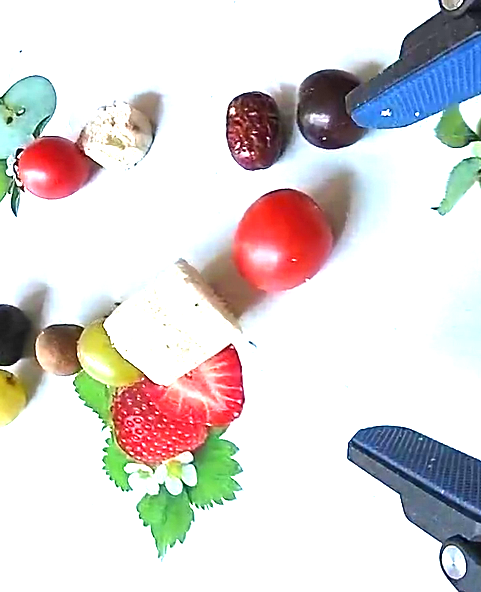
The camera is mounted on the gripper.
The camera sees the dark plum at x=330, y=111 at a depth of 14.9 cm.
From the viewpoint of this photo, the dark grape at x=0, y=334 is 19.4 cm away.
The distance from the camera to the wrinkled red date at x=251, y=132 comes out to 16.5 cm.
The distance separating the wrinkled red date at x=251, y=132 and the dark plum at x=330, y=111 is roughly 3.0 cm.
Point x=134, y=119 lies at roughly 19.7 cm from the camera.
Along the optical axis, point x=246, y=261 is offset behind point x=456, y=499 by 7.2 cm.
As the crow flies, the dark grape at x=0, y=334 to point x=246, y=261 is 11.9 cm.
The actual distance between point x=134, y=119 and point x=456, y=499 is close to 18.5 cm.
